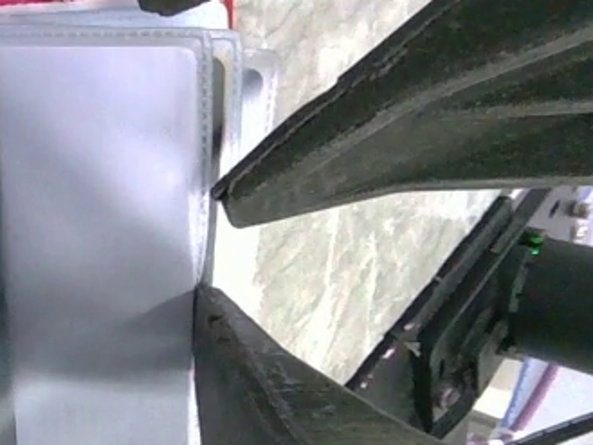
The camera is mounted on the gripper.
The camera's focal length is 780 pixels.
**In the actual world, the surface at column 516, row 136 is how far from the surface at column 24, row 310? (Unit: m) Roughly is fine. Format: JSON**
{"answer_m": 0.09}

**In the actual world, the surface at column 357, row 89 is how far from the surface at column 474, row 388? (Unit: m) Roughly is fine. Format: JSON**
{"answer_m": 0.32}

**In the actual world, the surface at column 392, row 76 is how far from the surface at column 471, row 325? (Unit: m) Roughly is fine. Format: JSON**
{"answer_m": 0.31}

**Say the depth of the surface at column 24, row 310. (Unit: m) Roughly is fine. Format: JSON**
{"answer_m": 0.14}

**Between the surface at column 516, row 136 and the surface at column 474, row 388, how much farther out is the latter? (Unit: m) Roughly is fine. Format: JSON**
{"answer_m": 0.27}

**Is the surface at column 357, row 89 set back farther from the camera than the surface at column 471, row 325? Format: JSON**
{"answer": false}

**What is the distance between the camera and the surface at column 101, row 361? (Unit: m) Roughly is fine. Format: JSON**
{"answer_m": 0.14}

**The surface at column 392, row 76: less than 0.051 m from camera? Format: JSON**
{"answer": false}

